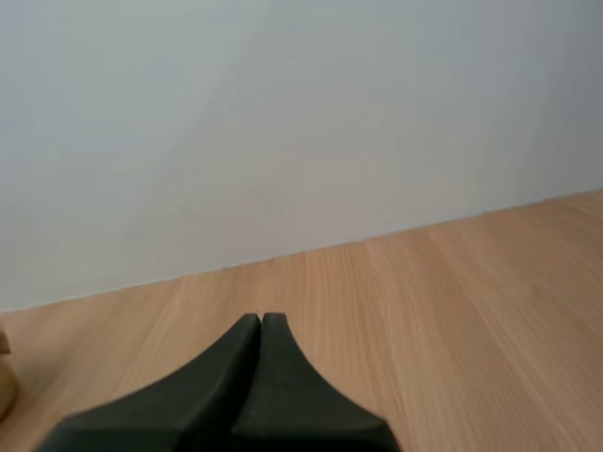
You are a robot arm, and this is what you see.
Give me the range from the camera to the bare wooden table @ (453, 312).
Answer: Close to 33.7 cm.
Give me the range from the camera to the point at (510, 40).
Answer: Close to 38.9 cm.
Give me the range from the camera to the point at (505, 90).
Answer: Close to 41.2 cm.
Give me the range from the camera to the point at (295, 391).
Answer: Close to 6.7 cm.
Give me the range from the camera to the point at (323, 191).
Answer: Close to 47.2 cm.
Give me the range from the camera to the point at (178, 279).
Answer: Close to 53.2 cm.
